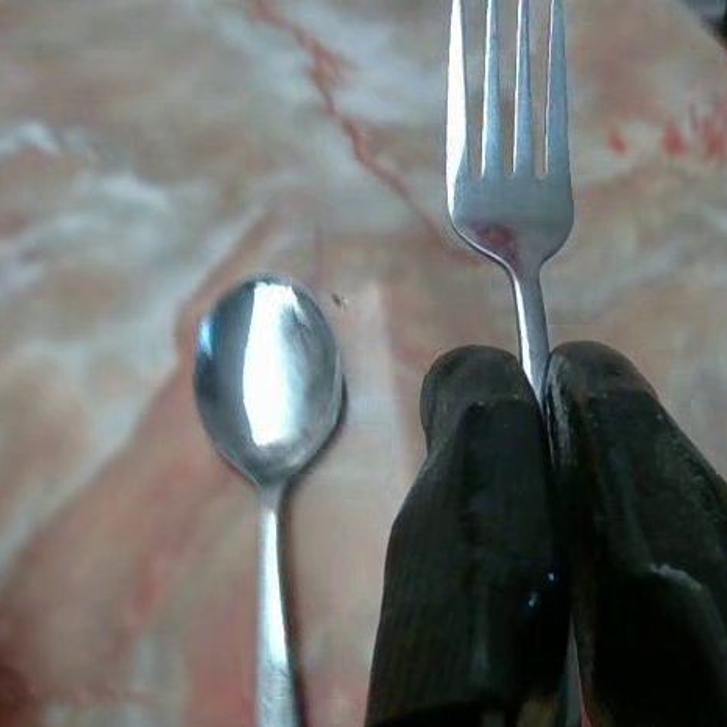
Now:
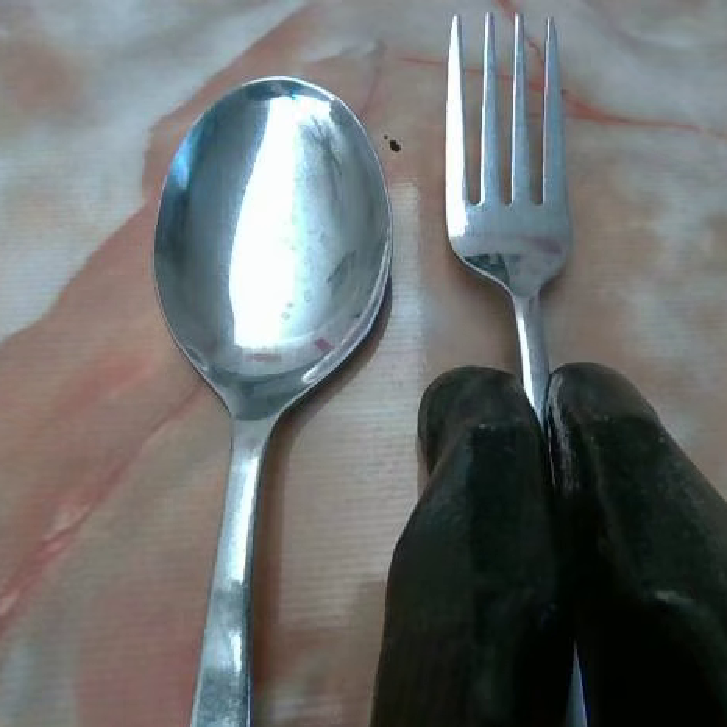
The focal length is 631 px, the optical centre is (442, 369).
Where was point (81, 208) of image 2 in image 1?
[138, 371]
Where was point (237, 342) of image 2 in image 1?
[255, 441]
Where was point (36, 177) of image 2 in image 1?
[105, 354]
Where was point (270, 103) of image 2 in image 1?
[255, 292]
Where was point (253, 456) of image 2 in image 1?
[271, 511]
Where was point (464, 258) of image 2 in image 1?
moved
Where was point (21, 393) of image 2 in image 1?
[119, 494]
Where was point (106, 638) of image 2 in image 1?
[197, 632]
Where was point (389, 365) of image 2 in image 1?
[351, 441]
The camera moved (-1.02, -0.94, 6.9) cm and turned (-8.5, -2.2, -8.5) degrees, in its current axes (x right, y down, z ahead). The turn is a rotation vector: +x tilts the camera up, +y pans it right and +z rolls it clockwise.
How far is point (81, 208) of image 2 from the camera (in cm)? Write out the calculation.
In image 1: (138, 371)
Lens distortion: small
With the camera's turn undone = (138, 371) rotated by (8.5, 2.2, 8.5) degrees = (173, 234)
Shift in x = 173 - 81 = 92 px
Pixels from centre = 173 - 442 = -269 px
Depth = (focal length × move right - pixels from centre × move ahead) / shift = (631 × (-1.02) - (-269) × 6.9) / 92 = (-643.62 - (-1856.1)) / 92 = 1212.48 / 92 = 13.2 cm
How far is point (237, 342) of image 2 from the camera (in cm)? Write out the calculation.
In image 1: (255, 441)
Lens distortion: small
With the camera's turn undone = (255, 441) rotated by (8.5, 2.2, 8.5) degrees = (280, 321)
Shift in x = 280 - 237 = 43 px
Pixels from centre = 280 - 442 = -162 px
Depth = (focal length × move right - pixels from centre × move ahead) / shift = (631 × (-1.02) - (-162) × 6.9) / 43 = (-643.62 - (-1117.8)) / 43 = 474.18 / 43 = 11.0 cm
